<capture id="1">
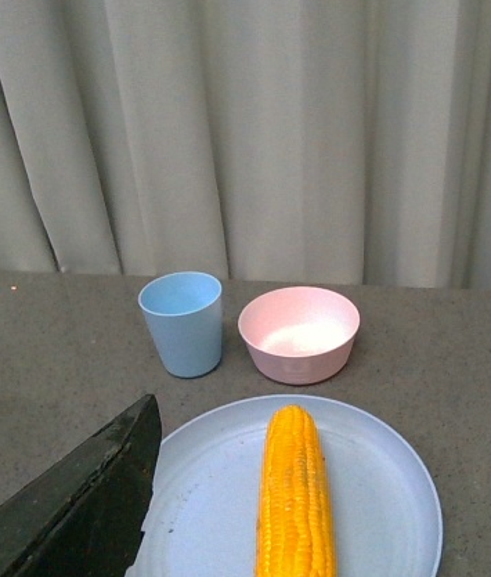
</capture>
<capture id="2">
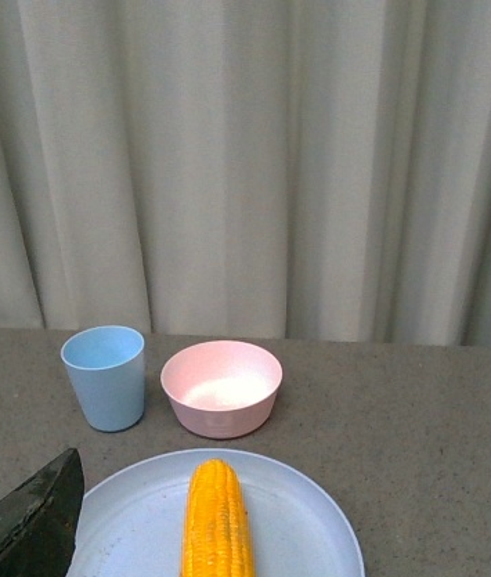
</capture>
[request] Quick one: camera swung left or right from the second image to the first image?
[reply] left
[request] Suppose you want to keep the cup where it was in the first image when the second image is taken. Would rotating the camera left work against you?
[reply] no
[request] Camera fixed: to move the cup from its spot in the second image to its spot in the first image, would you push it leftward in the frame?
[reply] no
